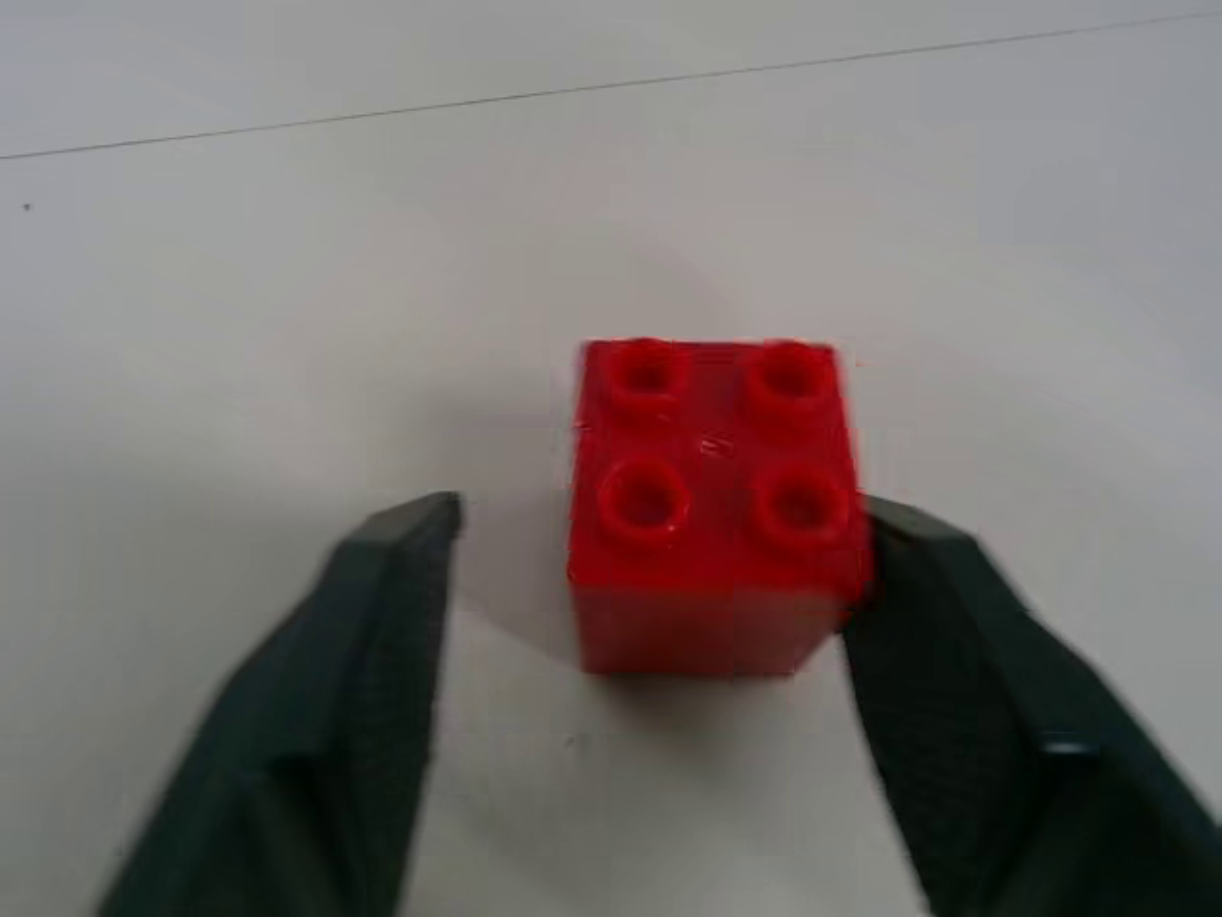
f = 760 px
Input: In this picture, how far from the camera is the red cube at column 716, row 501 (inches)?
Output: About 3.2 inches.
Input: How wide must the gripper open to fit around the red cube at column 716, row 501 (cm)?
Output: Something like 3.2 centimeters.
